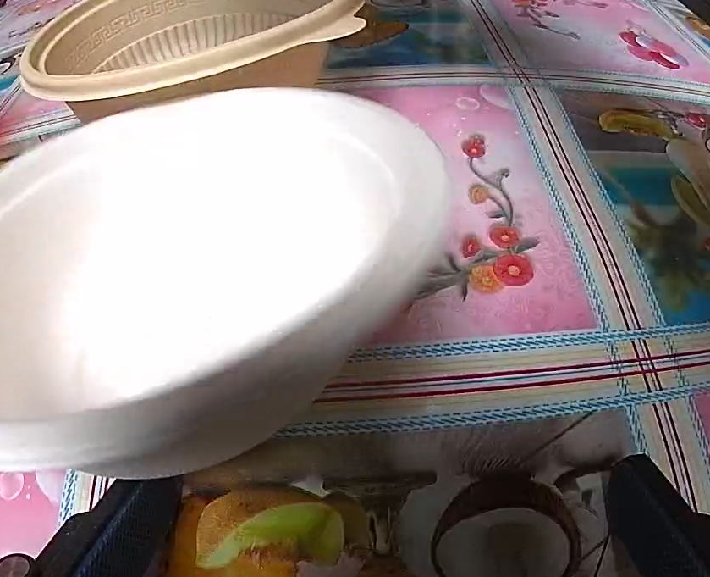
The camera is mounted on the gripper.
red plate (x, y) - not in frame
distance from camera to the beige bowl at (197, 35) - 237 millimeters
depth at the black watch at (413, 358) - not in frame
